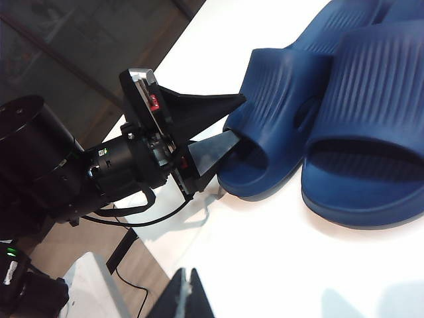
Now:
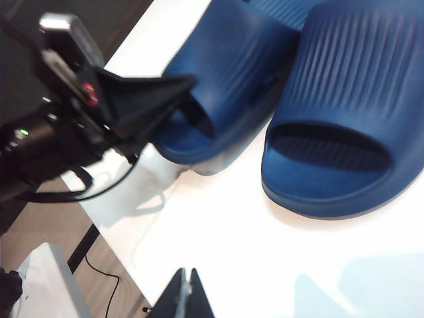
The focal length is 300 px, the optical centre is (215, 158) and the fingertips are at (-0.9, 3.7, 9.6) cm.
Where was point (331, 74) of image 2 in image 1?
[367, 93]
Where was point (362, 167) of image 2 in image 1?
[402, 178]
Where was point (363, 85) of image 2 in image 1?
[398, 101]
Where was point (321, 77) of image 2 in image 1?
[357, 97]
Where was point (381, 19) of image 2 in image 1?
[411, 42]
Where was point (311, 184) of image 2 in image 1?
[352, 196]
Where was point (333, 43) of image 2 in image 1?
[367, 66]
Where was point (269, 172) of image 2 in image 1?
[310, 185]
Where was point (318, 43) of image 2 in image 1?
[352, 67]
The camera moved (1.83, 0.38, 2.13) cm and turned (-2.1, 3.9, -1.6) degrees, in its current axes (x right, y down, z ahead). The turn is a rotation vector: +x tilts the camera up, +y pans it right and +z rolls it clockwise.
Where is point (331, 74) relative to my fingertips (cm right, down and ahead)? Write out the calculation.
Match in image 1: (367, 93)
Lens distortion: small
With the camera's turn undone = (367, 93) rotated by (2.1, -3.9, 1.6) degrees = (345, 88)
Shift in x = 345 - 331 = 14 px
Pixels from centre = 345 - 215 = 130 px
Depth = (focal length × move right - pixels from centre × move ahead) / shift = (300 × 1.83 - 130 × 2.13) / 14 = (549 - 276.9) / 14 = 272.1 / 14 = 19.4 cm
Right of the camera = (x - centre x) × depth / focal length = (331 - 215) × 19.4 / 300 = 7.5 cm
Down from the camera = (y - centre y) × depth / focal length = (74 - 158) × 19.4 / 300 = -5.4 cm
Offset = (right, down, depth) - fingertips = (7.5, -5.4, 19.4) - (-0.9, 3.7, 9.6) = (8.4, -9.1, 9.8) cm
If I closed now, would that point be between the fingertips? no
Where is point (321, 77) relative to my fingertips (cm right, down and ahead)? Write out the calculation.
Match in image 1: (357, 97)
Lens distortion: small
With the camera's turn undone = (357, 97) rotated by (2.1, -3.9, 1.6) degrees = (335, 91)
Shift in x = 335 - 321 = 14 px
Pixels from centre = 335 - 215 = 120 px
Depth = (focal length × move right - pixels from centre × move ahead) / shift = (300 × 1.83 - 120 × 2.13) / 14 = (549 - 255.6) / 14 = 293.4 / 14 = 21.0 cm
Right of the camera ≈ 7.3 cm
Down from the camera ≈ -5.5 cm
Offset = (right, down, depth) - fingertips = (7.3, -5.5, 21.0) - (-0.9, 3.7, 9.6) = (8.2, -9.2, 11.4) cm
If I closed now, would that point be between the fingertips? no
